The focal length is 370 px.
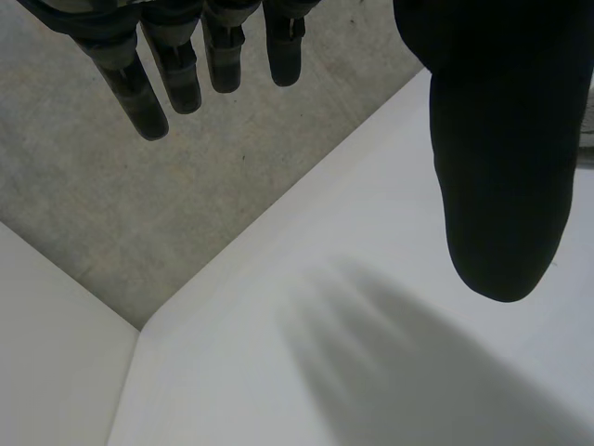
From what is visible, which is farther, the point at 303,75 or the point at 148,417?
the point at 303,75

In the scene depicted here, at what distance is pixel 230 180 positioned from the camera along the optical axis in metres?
0.66

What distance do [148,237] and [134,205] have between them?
0.06 m

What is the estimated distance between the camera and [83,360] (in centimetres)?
48.4

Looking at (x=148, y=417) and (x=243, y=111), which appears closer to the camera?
(x=148, y=417)

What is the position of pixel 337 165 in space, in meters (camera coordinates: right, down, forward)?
(0.067, -0.102, 0.620)

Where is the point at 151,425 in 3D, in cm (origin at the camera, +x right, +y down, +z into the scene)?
(-14.9, 20.3, 36.8)

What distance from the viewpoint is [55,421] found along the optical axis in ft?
1.25

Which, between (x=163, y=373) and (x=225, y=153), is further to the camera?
(x=225, y=153)

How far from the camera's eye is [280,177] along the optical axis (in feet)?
2.24

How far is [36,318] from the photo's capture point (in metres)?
0.48

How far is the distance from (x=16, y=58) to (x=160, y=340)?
0.47 meters

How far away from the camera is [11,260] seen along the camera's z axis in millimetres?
527

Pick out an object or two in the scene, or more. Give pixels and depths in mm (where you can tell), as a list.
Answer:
- bare table [325, 373]
- grey wall [112, 205]: 618 mm

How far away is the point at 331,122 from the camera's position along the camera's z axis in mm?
685

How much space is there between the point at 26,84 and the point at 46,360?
40.8 centimetres

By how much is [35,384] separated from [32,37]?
0.49m

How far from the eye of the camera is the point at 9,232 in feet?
1.88
